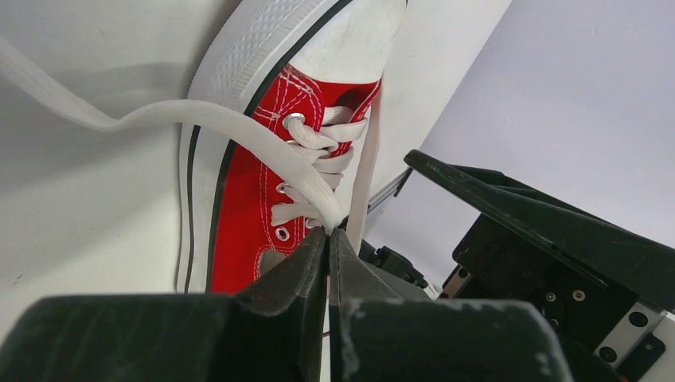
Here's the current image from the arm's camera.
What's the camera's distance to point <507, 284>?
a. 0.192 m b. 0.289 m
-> a.
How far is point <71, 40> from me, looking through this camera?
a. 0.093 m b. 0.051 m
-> a.
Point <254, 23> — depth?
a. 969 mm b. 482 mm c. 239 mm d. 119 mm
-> d.
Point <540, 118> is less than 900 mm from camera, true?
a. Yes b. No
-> a.
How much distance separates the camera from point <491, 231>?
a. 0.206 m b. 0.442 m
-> a.
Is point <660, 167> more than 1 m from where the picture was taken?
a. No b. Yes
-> a.
